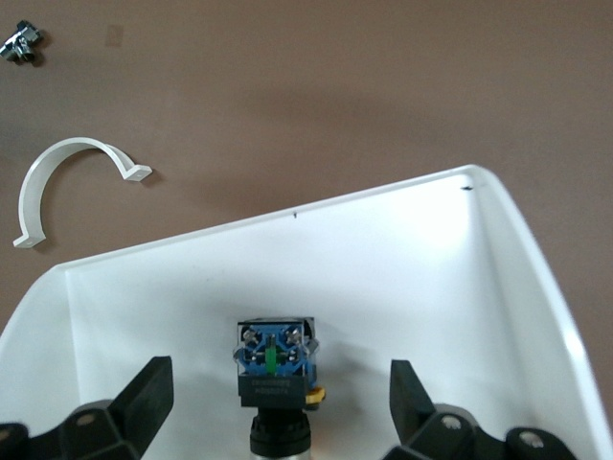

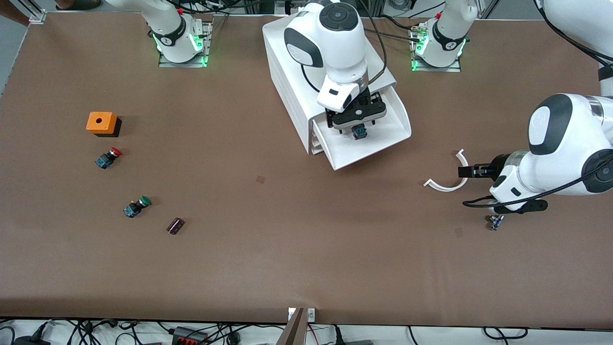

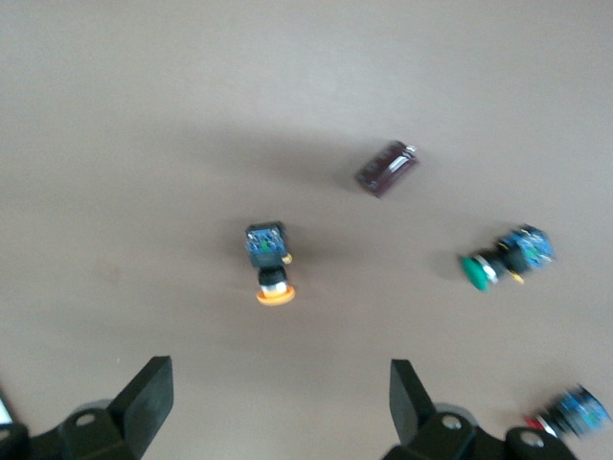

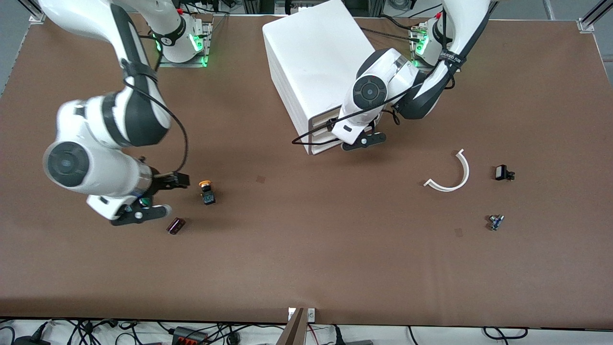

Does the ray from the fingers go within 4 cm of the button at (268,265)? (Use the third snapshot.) yes
